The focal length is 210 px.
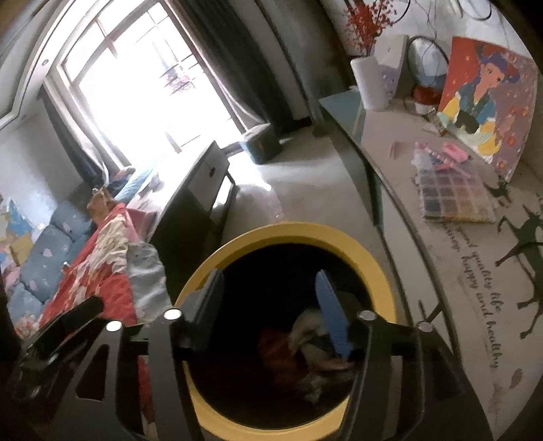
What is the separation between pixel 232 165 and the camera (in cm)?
192.3

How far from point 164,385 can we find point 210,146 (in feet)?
4.674

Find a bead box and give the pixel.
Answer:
[451, 197]

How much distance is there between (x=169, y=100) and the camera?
185.1 cm

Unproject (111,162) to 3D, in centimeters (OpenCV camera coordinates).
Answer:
(-208.1, -79.4, 206.0)

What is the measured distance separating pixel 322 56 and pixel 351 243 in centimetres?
151.2

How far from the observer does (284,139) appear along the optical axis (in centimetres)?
182.7

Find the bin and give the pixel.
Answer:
[295,231]

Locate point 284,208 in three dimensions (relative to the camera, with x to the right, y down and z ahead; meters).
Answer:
(0.084, -0.081, 1.165)

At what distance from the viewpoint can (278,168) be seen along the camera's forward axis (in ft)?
4.930

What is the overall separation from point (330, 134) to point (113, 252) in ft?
3.535

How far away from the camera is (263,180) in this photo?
4.808ft

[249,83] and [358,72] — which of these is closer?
[358,72]

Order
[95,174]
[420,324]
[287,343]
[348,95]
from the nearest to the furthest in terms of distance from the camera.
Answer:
[420,324]
[287,343]
[348,95]
[95,174]

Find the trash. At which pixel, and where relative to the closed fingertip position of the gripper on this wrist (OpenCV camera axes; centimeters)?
(305, 343), offset (6.4, 18.2, 20.1)

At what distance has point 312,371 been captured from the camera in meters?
0.285

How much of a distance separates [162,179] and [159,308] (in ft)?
3.650

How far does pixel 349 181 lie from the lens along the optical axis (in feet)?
3.480

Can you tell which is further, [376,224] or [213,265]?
[376,224]

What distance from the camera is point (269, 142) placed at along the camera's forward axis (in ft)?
5.186
